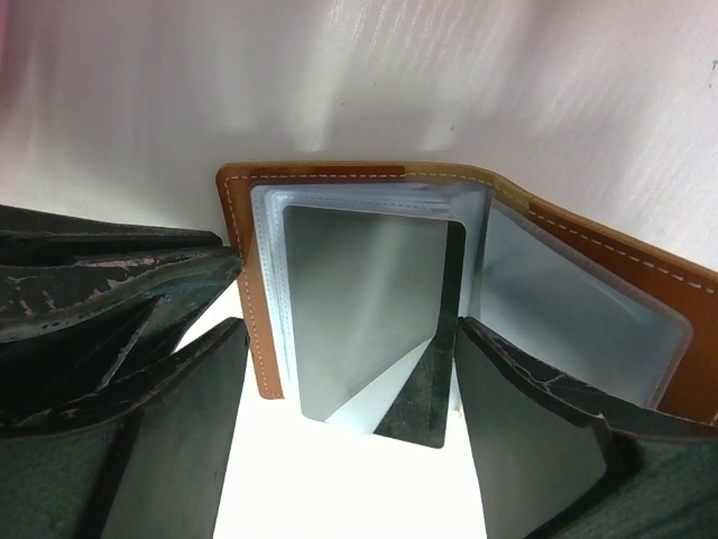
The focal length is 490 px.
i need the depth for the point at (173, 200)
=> 15.8 centimetres
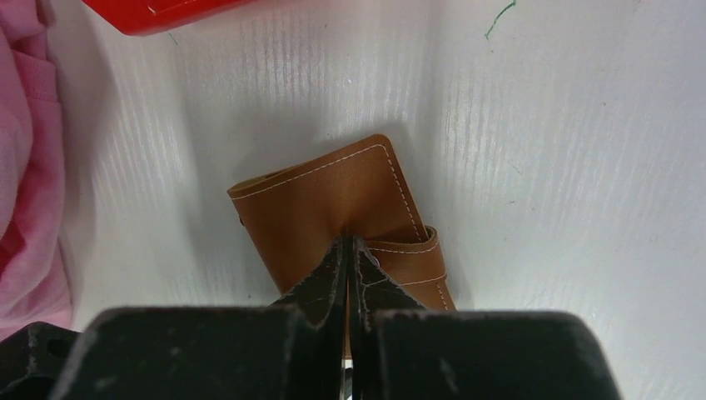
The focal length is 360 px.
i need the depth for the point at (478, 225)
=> 15.6 centimetres
